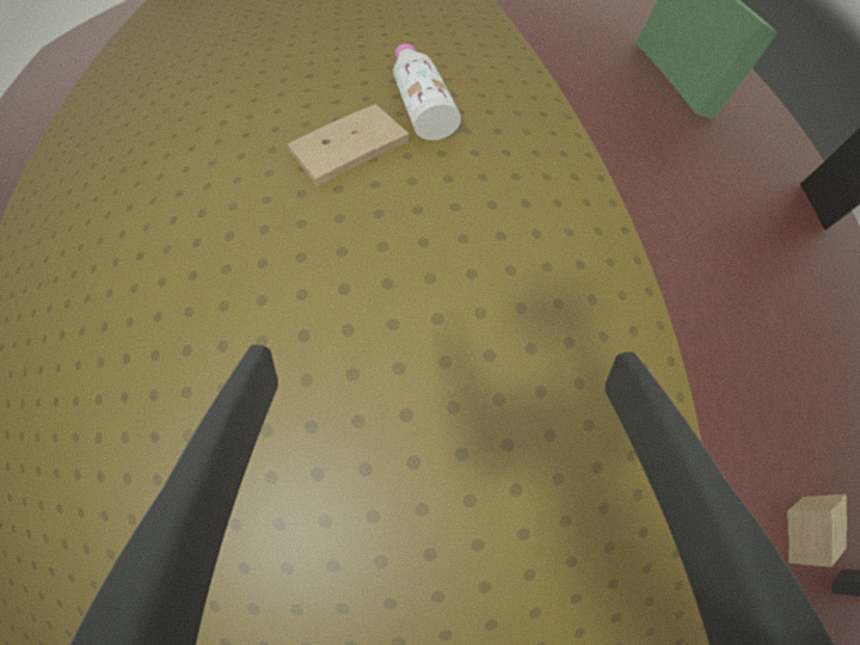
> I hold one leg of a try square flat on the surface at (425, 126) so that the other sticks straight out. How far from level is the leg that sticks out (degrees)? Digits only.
0
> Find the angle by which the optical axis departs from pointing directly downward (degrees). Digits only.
20
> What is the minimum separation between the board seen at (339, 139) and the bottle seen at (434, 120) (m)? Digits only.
0.009
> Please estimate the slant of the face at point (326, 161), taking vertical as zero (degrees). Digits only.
90
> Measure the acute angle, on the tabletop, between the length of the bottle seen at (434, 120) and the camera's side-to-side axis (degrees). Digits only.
75
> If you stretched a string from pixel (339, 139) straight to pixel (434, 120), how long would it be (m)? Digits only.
0.114
